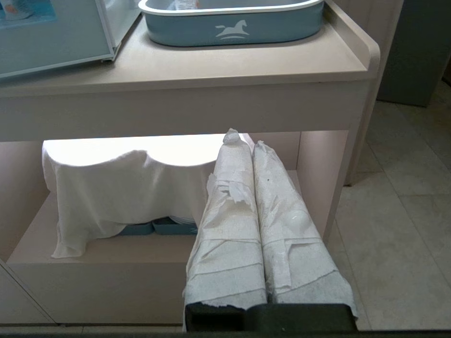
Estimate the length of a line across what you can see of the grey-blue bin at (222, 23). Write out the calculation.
Real size ≈ 31.4 cm
Edge pixels: (146, 23), (322, 23)
Apparent size = 322 - 146 = 176 px
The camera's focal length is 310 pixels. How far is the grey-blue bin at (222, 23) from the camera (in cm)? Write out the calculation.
Distance = focal length · real size / apparent size = 310 · 31.4 / 176 = 55.3 cm
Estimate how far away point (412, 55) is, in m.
1.778
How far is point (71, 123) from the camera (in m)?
0.518
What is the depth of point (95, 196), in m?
0.764
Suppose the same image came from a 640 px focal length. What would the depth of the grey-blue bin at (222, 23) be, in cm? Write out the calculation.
Distance = focal length · real size / apparent size = 640 · 31.4 / 176 = 114.2 cm
